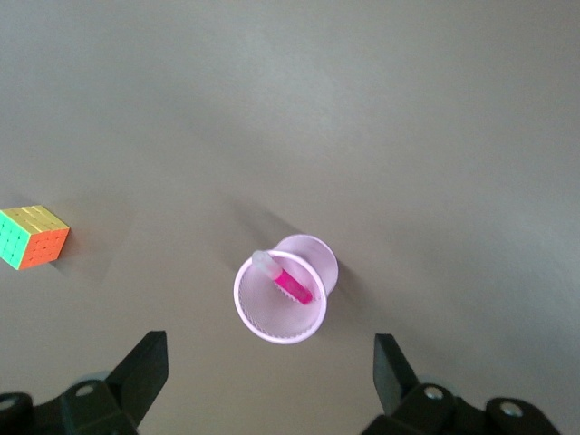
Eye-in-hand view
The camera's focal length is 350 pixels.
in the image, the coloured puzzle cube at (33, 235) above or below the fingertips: Above.
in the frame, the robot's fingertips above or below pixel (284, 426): Above.
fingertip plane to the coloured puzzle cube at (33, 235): 11.4 in.
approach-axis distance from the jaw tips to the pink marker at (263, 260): 5.8 in.
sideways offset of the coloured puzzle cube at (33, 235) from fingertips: 12.9 in left.
